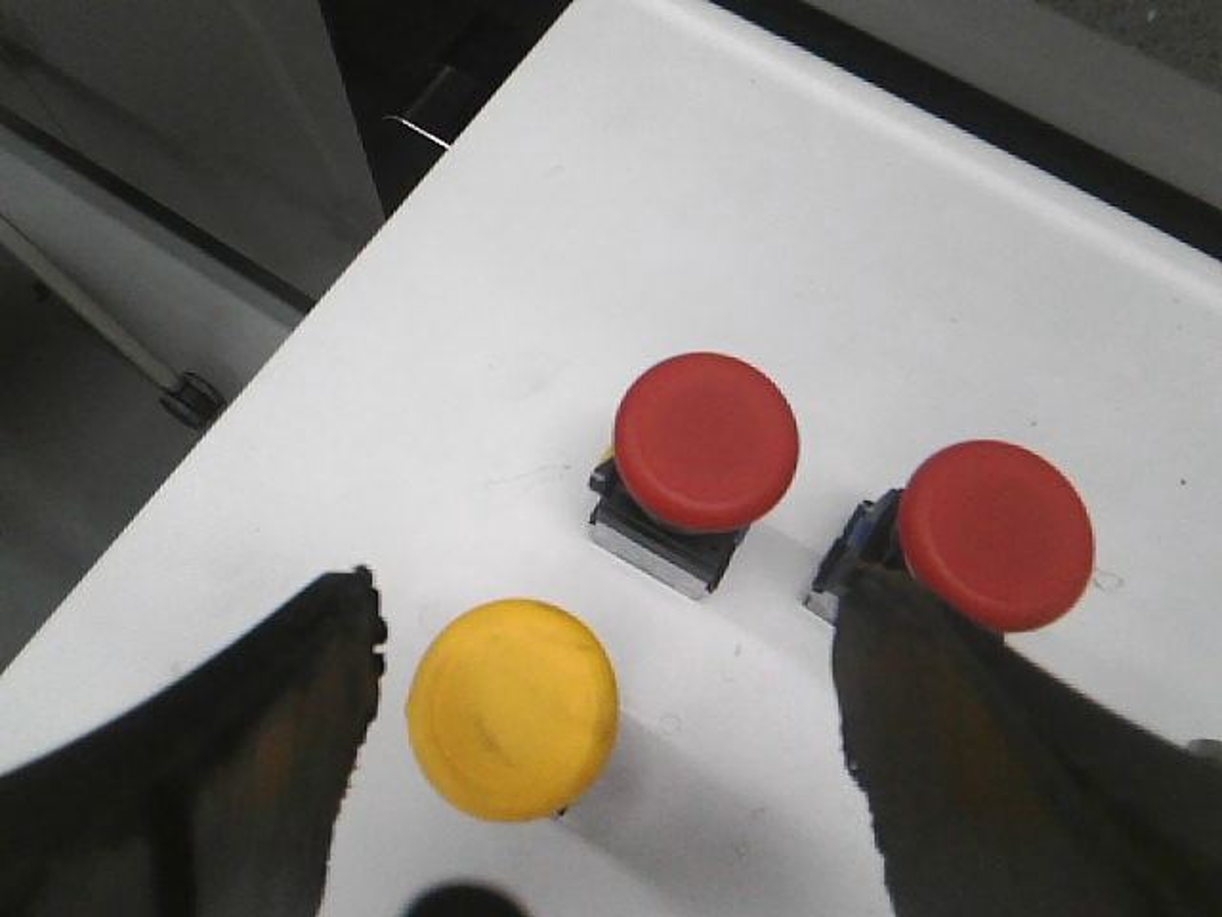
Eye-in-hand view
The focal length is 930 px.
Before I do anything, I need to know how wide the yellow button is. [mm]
38 millimeters
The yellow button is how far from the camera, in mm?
169 millimeters
